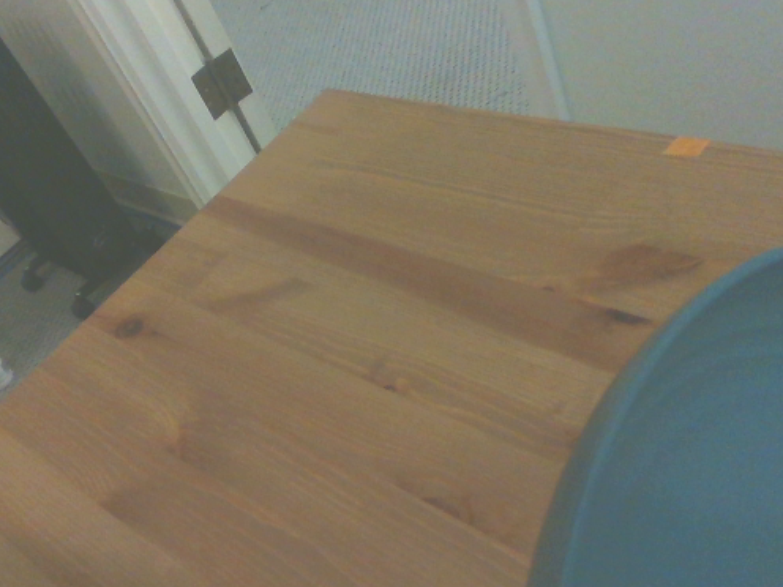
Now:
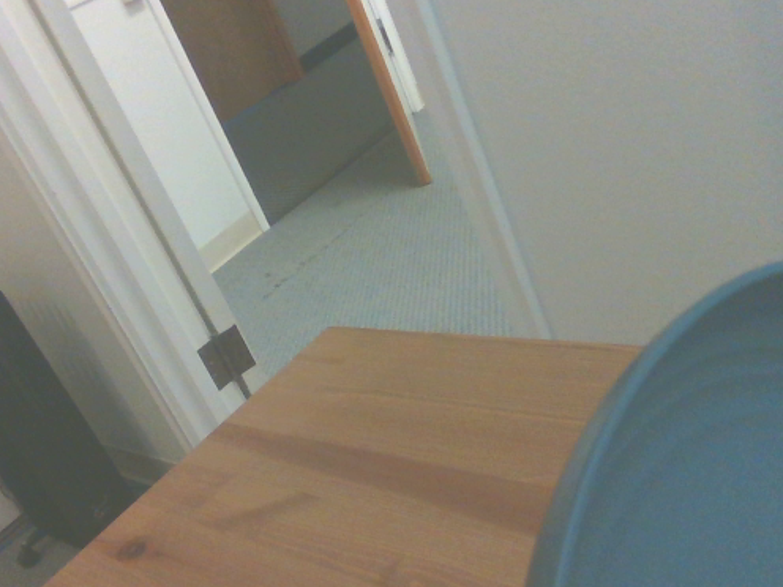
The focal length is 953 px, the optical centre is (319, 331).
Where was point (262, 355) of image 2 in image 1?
[260, 77]
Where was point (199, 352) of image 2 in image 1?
[193, 79]
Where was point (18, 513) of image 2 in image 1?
[17, 238]
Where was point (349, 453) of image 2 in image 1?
[342, 238]
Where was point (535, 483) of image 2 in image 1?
[525, 283]
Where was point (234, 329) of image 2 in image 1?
[229, 53]
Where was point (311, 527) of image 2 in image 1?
[303, 316]
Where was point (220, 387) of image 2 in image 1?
[215, 116]
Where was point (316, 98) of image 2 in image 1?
out of view
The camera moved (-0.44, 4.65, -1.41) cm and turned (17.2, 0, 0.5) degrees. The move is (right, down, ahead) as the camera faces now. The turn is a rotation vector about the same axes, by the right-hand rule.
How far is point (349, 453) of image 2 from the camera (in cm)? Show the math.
Same point in image 1: (342, 238)
Lens distortion: small
With the camera's turn undone = (342, 238) rotated by (-17.2, 0, -0.5) degrees = (343, 527)
Disparity in y = 527 − 453 = 74 px
Pixels from centre = 527 − 331 = 196 px
Depth = (focal length × move down − pixels from centre × move ahead) ÷ disparity = (953 × 4.65 − 196 × (-1.41)) ÷ 74 = (4431.45 − (-276.36)) ÷ 74 = 4707.81 ÷ 74 = 63.6 cm
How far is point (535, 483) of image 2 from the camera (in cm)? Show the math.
Same point in image 1: (525, 283)
Lens distortion: small
With the camera's turn undone = (525, 283) rotated by (-17.2, 0, -0.5) degrees = (532, 572)
Disparity in y = 572 − 483 = 89 px
Pixels from centre = 572 − 331 = 241 px
Depth = (focal length × move down − pixels from centre × move ahead) ÷ disparity = (953 × 4.65 − 241 × (-1.41)) ÷ 89 = (4431.45 − (-339.81)) ÷ 89 = 4771.26 ÷ 89 = 53.6 cm
